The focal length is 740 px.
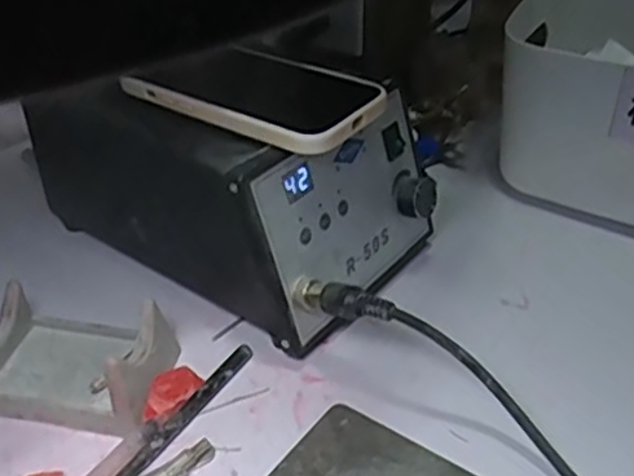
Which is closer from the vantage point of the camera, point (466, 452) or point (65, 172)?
point (466, 452)

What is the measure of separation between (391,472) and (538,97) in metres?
0.27

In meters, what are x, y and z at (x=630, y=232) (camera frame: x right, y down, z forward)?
(0.209, -0.004, 0.496)

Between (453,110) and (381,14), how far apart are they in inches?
3.71

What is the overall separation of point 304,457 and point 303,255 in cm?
10.3

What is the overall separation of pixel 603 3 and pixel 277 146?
0.36m

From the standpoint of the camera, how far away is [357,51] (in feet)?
1.91

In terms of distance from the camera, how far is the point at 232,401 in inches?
15.27

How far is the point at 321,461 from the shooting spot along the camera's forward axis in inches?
14.02

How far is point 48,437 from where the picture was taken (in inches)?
14.53

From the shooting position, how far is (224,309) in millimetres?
439

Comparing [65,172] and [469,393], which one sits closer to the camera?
[469,393]

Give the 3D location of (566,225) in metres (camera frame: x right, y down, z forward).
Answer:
(0.169, -0.008, 0.504)

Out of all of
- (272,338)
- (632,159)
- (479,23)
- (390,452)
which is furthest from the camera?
(479,23)

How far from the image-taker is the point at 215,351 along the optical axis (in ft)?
1.36

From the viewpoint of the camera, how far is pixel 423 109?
561 mm

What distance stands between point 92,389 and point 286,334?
0.10 meters

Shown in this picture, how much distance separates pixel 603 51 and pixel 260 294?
0.40m

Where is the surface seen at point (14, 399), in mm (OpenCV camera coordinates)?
(-155, 82, 377)

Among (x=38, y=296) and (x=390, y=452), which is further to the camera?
(x=38, y=296)

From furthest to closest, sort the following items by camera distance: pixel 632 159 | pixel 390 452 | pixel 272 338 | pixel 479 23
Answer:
pixel 479 23
pixel 632 159
pixel 272 338
pixel 390 452

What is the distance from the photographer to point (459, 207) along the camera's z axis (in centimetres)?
52.2

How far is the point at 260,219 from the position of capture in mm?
370
